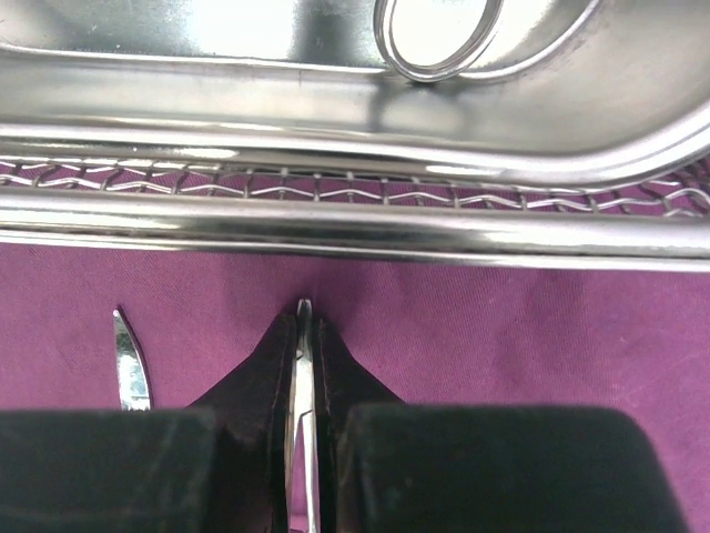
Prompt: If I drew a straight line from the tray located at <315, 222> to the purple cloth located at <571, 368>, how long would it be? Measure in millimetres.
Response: That's roughly 133 millimetres.

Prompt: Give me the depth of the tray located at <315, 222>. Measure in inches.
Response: 2.4 inches.

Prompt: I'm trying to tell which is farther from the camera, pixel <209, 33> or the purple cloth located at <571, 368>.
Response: The purple cloth located at <571, 368> is the farther one.

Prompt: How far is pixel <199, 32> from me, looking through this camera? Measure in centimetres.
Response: Somewhere near 10.3 centimetres.

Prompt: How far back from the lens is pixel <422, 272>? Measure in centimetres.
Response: About 13.9 centimetres.

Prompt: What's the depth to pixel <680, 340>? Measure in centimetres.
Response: Pixel <680, 340> sits about 16.0 centimetres away.

